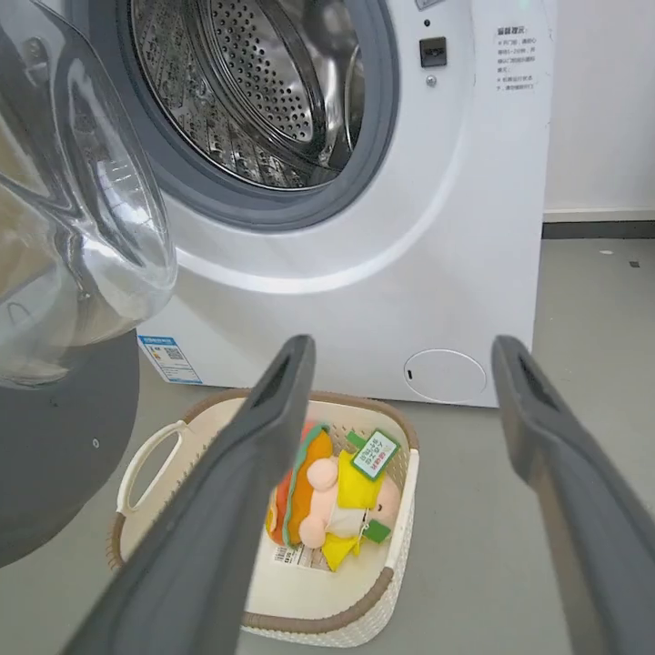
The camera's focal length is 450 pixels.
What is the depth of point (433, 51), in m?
0.38
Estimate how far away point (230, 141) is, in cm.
78.3
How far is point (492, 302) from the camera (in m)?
0.52
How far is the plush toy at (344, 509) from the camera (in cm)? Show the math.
Physical span ≈ 11.3 cm
Edges: (306, 475), (380, 541)
Span in pixels = √((380 - 306)² + (541 - 475)²) = 99 px
Depth = focal length · physical span / span in pixels = 450 · 11.3 / 99 = 51.4 cm
